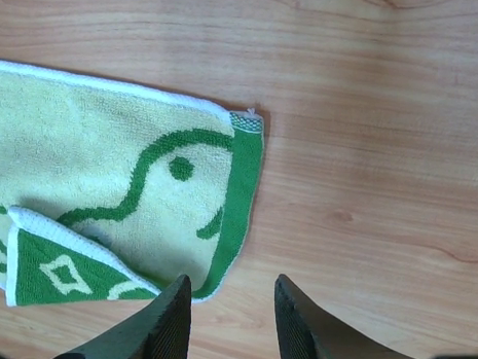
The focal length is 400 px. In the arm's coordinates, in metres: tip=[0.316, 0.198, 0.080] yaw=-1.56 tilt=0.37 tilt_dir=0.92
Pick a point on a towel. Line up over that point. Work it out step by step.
Towel: pixel (83, 187)
Where the gripper would land: (272, 196)
Gap right in the image ≈ -0.105 m
Gap up in the image ≈ -0.008 m (measured in the arm's xy plane; from this camera angle, the point appears above the landing spot)
Image right, in the arm's axes = (cos(yaw), sin(yaw)) = (cos(-1.56), sin(-1.56)) = (0.011, -1.000)
Image up, in the arm's axes = (-sin(yaw), cos(yaw)) = (1.000, 0.011)
Move = gap right × image right + gap up × image up = -0.105 × (0.011, -1.000) + (-0.008) × (1.000, 0.011) = (-0.009, 0.105) m
Target = tip + move = (0.316, 0.198) + (-0.009, 0.105) = (0.307, 0.303) m
Length of the move = √((-0.009)² + 0.105²) = 0.105 m
Already lined up (within 0.02 m)? 0.105 ≥ 0.02, so no
